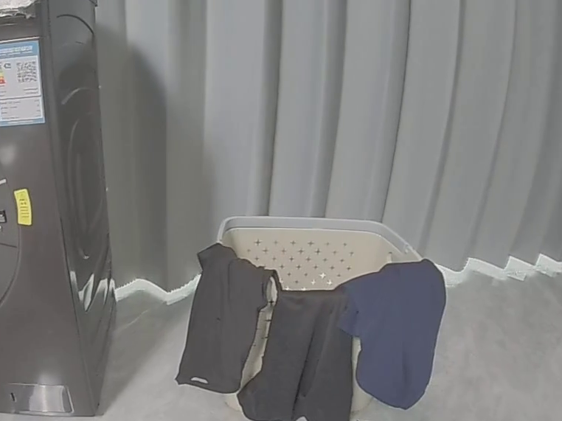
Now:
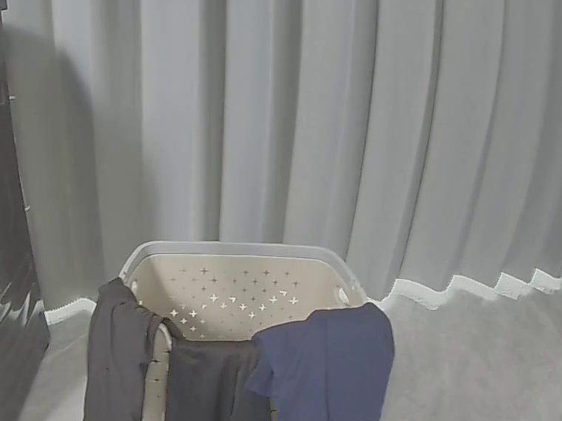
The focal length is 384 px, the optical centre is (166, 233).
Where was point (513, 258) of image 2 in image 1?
[520, 243]
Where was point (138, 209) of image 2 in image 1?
[197, 193]
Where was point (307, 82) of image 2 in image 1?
[348, 83]
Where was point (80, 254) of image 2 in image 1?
[142, 236]
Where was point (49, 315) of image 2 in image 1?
[117, 292]
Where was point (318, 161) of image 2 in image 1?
[357, 152]
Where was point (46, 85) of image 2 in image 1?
[119, 78]
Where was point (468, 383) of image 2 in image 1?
[489, 345]
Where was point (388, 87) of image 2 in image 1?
[416, 89]
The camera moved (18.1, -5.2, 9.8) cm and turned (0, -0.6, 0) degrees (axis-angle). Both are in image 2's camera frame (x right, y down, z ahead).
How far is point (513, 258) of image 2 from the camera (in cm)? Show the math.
Same point in image 1: (520, 243)
Lens distortion: too large to triangulate
Depth: about 109.2 cm
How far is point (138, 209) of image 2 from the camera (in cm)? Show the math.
Same point in image 1: (197, 193)
Lens distortion: small
With the camera's turn undone = (197, 193) rotated by (0, 0.6, 0) degrees = (201, 193)
Shift in x = 201 - 138 = 63 px
Pixels from centre = 201 - 166 = 35 px
Depth = (focal length * move right - pixels from centre * move ahead) / shift = (384 * 18.1 - 35 * 9.8) / 63 = (6950.4 - 343) / 63 = 6607.4 / 63 = 104.9 cm
